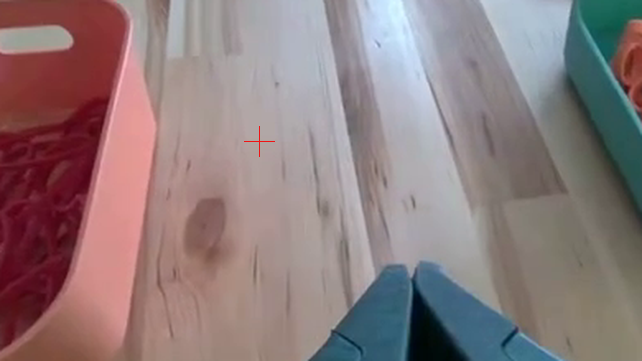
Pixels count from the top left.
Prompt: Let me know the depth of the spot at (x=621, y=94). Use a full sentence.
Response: Measured from the camera, the spot at (x=621, y=94) is 19.8 cm away.

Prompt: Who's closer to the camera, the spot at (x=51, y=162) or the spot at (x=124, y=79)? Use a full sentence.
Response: Of the two, the spot at (x=51, y=162) and the spot at (x=124, y=79), the one nearest the camera is the spot at (x=124, y=79).

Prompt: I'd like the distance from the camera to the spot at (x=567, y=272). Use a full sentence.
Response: The depth of the spot at (x=567, y=272) is 19.9 cm.

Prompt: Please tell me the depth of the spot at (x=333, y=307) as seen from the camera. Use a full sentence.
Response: The spot at (x=333, y=307) has a depth from the camera of 19.9 cm.

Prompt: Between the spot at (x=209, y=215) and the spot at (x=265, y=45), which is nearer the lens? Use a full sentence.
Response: Checking the spot at (x=265, y=45) against the spot at (x=209, y=215), the one with less depth is the spot at (x=209, y=215).

